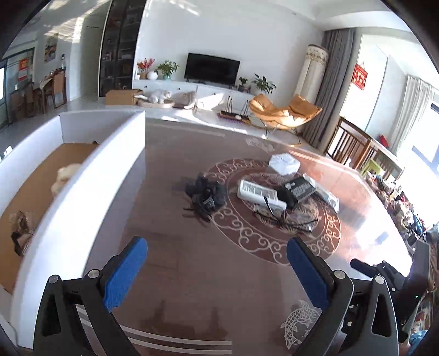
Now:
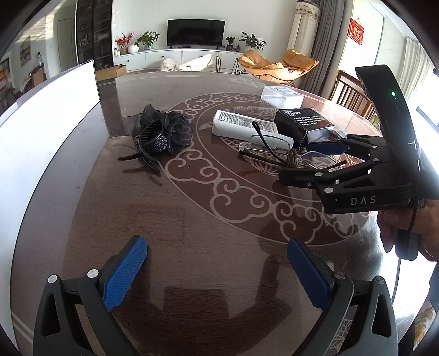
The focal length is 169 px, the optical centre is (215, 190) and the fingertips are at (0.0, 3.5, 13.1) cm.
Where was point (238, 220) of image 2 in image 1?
[252, 250]
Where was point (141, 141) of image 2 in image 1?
[201, 201]
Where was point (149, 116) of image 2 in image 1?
[202, 184]
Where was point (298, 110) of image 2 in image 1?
[293, 181]
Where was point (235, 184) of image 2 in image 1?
[250, 231]
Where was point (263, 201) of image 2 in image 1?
[265, 241]
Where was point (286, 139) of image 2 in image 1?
[282, 205]
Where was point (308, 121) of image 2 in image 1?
[299, 190]
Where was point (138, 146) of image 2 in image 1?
[199, 204]
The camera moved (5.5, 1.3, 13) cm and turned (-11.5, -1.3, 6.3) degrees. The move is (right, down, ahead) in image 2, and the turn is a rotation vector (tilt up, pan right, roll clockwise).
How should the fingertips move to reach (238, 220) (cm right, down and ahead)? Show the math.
In image 1: (252, 250)
Lens distortion: too large to triangulate
Estimated depth ≈ 13.7 cm
Right of the camera = (x − centre x) × depth ÷ focal length = (238 − 215) × 13.7 ÷ 169 = 1.9 cm
Down from the camera = (y − centre y) × depth ÷ focal length = (220 − 190) × 13.7 ÷ 169 = 2.4 cm
From the fingertips = (right, down, depth) − fingertips = (1.9, 2.4, 13.7) − (0.0, 3.5, 13.1) = (1.9, -1.1, 0.6) cm
If I closed now, would that point be between the fingertips? maybe
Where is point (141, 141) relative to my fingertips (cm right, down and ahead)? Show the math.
In image 1: (201, 201)
Lens distortion: too large to triangulate
Estimated depth ≈ 15.5 cm
Right of the camera ≈ -7.4 cm
Down from the camera ≈ -4.9 cm
From the fingertips = (right, down, depth) − fingertips = (-7.4, -4.9, 15.5) − (0.0, 3.5, 13.1) = (-7.4, -8.4, 2.4) cm
If I closed now, would that point be between the fingertips? no
